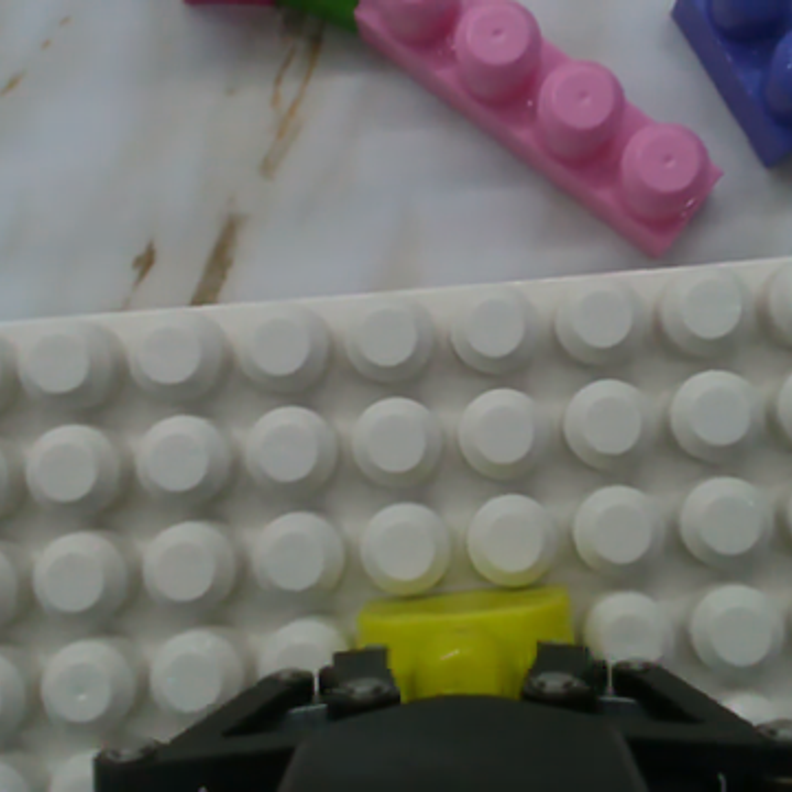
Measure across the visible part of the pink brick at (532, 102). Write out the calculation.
Real size ≈ 3.6 cm
Endpoints: (501, 144), (566, 57)
Size in the image = √((566 - 501)² + (144 - 57)²) = 109 px
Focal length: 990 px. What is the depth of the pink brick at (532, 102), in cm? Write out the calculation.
Distance from the camera = focal length × real size / size in the image = 990 × 3.6 / 109 = 32.7 cm
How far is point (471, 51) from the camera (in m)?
0.30
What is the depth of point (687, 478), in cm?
29.2
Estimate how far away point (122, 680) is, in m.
0.29
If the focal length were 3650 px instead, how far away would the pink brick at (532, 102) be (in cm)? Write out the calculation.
Distance from the camera = focal length × real size / size in the image = 3650 × 3.6 / 109 = 120.6 cm
